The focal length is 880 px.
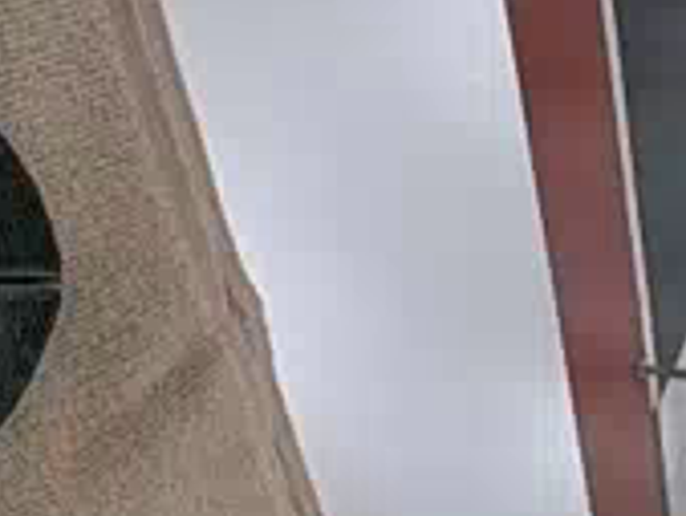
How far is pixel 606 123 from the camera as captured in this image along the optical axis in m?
3.020

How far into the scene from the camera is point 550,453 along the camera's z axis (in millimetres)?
511

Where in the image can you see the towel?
(164, 509)

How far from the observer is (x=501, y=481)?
46.3cm

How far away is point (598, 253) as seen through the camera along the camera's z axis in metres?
3.079

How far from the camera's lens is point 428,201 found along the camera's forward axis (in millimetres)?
385

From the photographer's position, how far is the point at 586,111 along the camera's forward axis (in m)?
2.872

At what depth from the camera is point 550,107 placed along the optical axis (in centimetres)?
262.6

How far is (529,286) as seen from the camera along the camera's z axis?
0.470 metres
